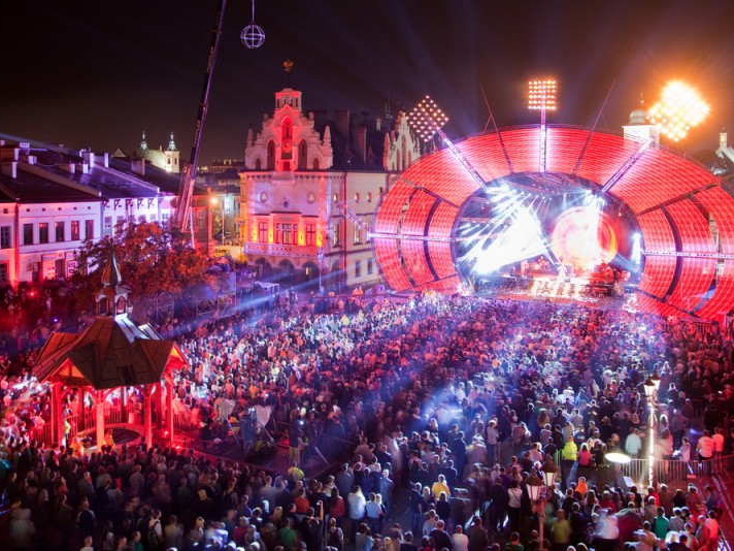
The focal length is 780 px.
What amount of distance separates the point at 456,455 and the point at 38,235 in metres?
33.3

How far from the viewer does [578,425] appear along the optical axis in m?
15.6

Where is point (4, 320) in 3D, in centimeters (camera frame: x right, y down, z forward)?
(-1452, 180, 3142)

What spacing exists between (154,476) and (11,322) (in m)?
21.2

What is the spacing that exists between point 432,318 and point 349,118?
115 feet

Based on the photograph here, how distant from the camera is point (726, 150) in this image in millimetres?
62529

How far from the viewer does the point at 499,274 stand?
154 feet

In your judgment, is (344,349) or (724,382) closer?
(724,382)

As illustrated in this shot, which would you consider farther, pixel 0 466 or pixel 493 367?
pixel 493 367

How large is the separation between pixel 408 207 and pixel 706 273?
12.8 metres

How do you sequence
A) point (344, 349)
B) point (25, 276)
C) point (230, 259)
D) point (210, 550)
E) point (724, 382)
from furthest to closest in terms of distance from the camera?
point (230, 259), point (25, 276), point (344, 349), point (724, 382), point (210, 550)

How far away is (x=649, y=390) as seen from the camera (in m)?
16.4

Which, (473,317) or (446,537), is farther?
(473,317)

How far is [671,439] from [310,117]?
45.1 m

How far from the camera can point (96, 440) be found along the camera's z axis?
16679mm

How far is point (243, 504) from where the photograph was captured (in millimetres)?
11809

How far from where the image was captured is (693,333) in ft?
83.2

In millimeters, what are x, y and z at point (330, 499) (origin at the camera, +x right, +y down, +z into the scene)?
(-588, 3602, 12567)

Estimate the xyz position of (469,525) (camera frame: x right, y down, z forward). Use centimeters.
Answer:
(149, 364, 1137)

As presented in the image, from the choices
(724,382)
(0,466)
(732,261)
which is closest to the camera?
(0,466)

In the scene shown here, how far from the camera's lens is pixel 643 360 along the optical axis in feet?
69.4

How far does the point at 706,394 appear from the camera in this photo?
18.1 m

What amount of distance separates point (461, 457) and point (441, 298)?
64.3 feet
